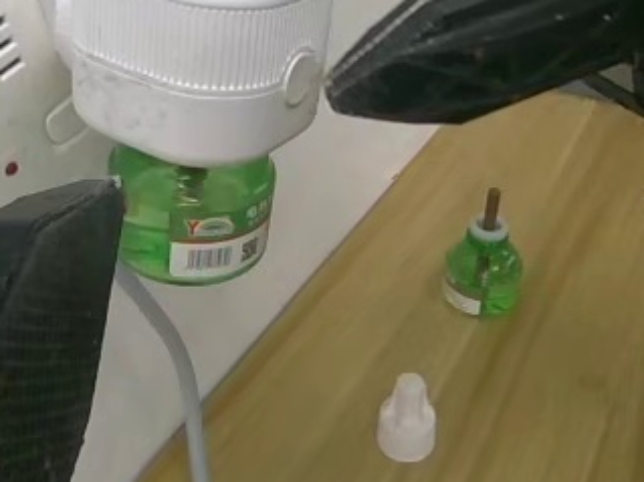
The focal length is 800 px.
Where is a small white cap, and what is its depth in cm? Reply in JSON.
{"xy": [406, 418], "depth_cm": 36.0}
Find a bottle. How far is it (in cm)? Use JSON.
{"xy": [196, 228], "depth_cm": 18.6}
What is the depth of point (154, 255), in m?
0.19
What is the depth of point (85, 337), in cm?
8.7
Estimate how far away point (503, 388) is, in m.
0.40
